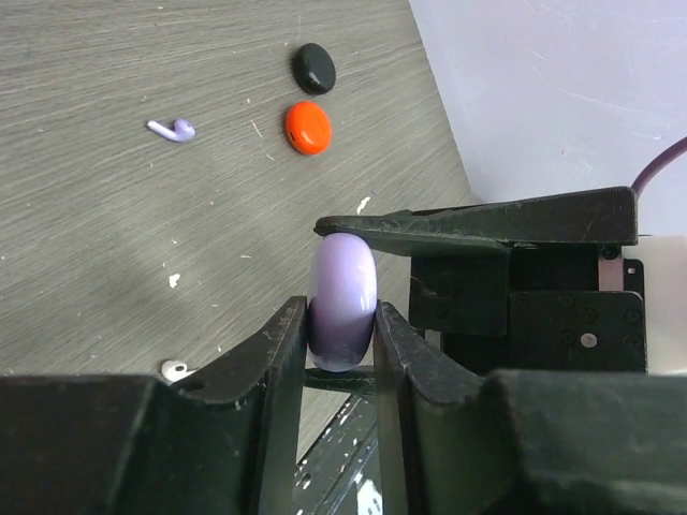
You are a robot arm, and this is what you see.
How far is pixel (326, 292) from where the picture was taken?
About 13.3 cm
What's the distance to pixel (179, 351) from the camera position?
About 29.4 cm
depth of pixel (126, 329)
About 26.9 cm
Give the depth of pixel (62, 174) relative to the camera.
About 25.2 cm
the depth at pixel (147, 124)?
About 29.3 cm
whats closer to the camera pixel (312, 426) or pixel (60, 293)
Pixel (60, 293)
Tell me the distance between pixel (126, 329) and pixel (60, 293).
About 4.4 cm
